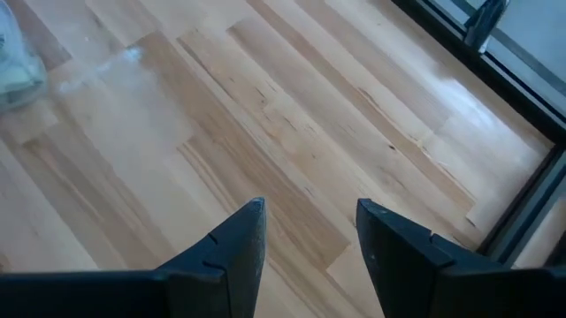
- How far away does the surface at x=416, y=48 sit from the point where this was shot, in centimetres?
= 32.6
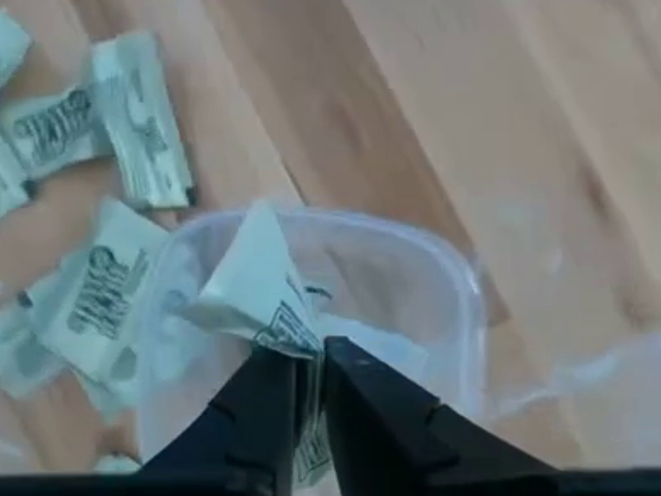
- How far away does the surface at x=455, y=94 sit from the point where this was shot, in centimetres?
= 19.1
